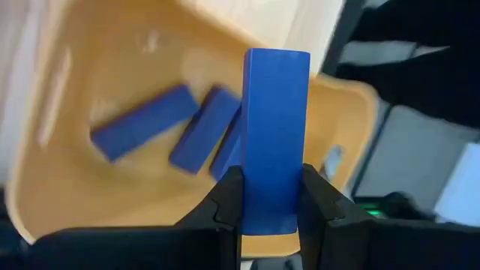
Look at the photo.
Give me the longest visible dimension of the flat blue rectangular block.

67 millimetres

Determine whether the flat blue rectangular block is narrower than 40 millimetres.

Yes

Which has the larger depth value, the flat blue rectangular block or the yellow plastic bin?

The yellow plastic bin

